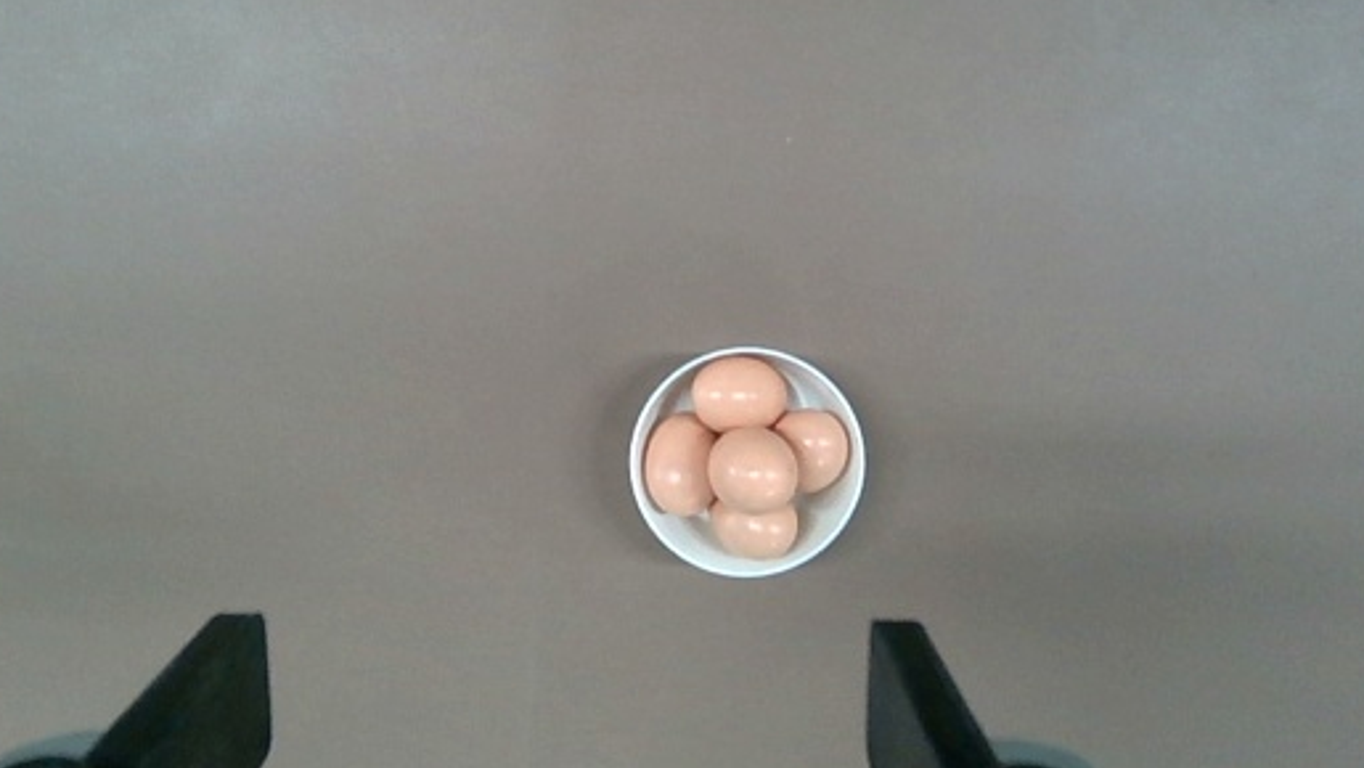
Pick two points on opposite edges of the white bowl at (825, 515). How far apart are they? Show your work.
Real size ≈ 12.0 cm
Edges: (631, 462), (864, 462)
Size in pixels = 864 − 631 = 233 px
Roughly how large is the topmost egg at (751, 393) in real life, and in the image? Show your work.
Real size ≈ 4.8 cm
Edges: (692, 393), (785, 393)
Size in pixels = 785 − 692 = 93 px
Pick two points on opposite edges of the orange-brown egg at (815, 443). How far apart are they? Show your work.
Real size ≈ 4.0 cm
Edges: (802, 410), (832, 484)
Size in pixels = √((832 − 802)² + (484 − 410)²) = 80 px
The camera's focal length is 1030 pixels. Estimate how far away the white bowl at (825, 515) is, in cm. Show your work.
Depth = focal length × real size / size in pixels = 1030 × 12.0 / 233 = 53.0 cm
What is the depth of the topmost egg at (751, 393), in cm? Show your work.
Depth = focal length × real size / size in pixels = 1030 × 4.8 / 93 = 53.2 cm
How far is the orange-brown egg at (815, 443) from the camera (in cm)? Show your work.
Depth = focal length × real size / size in pixels = 1030 × 4.0 / 80 = 51.5 cm
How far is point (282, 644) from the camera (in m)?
0.581
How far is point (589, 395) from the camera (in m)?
0.566
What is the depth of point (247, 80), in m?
0.558
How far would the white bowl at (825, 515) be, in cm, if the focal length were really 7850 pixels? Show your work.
Depth = focal length × real size / size in pixels = 7850 × 12.0 / 233 = 404.3 cm
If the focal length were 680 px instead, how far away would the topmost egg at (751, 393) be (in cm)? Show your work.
Depth = focal length × real size / size in pixels = 680 × 4.8 / 93 = 35.1 cm
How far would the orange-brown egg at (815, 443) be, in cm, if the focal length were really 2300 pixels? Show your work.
Depth = focal length × real size / size in pixels = 2300 × 4.0 / 80 = 115.0 cm
